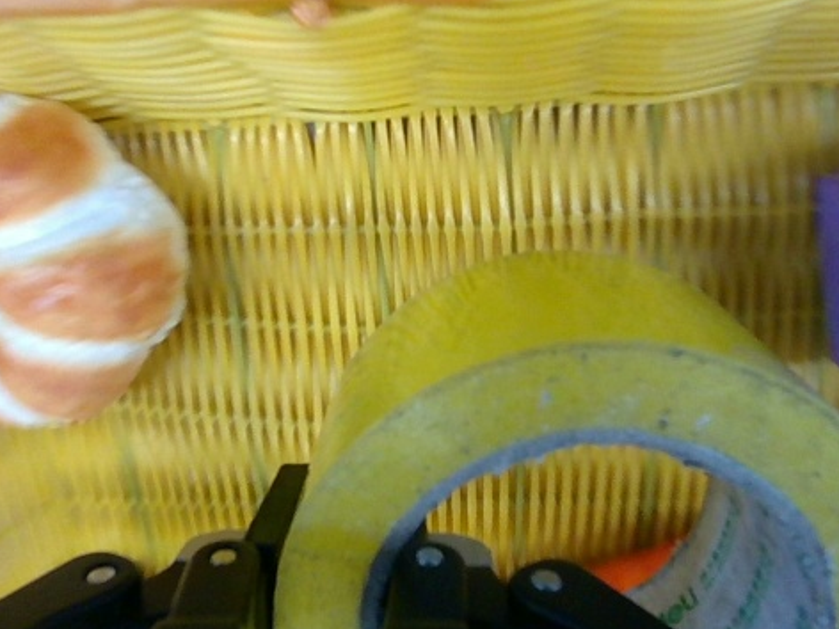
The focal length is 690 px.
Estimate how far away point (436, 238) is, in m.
0.214
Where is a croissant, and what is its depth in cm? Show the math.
Location: (77, 238)
Edge pixels: (24, 98), (77, 420)
Span in the image = sqrt((77 - 24)**2 + (420 - 98)**2) = 326 px
Physical span ~ 9.2 cm
Distance from the camera = focal length * physical span / span in the image = 690 * 9.2 / 326 = 19.5 cm
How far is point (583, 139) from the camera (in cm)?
20.2
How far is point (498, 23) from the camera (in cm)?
15.4
